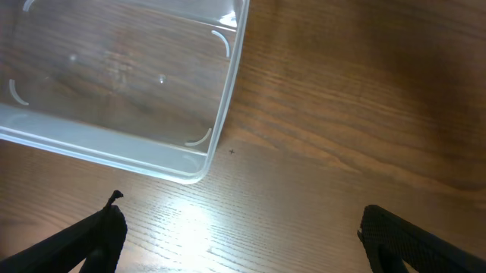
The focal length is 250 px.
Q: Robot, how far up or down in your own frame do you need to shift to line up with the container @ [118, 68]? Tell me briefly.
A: About 2 centimeters up.
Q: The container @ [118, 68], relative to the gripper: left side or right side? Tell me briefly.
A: left
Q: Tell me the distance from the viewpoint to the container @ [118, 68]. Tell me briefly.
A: 31 centimeters or so.
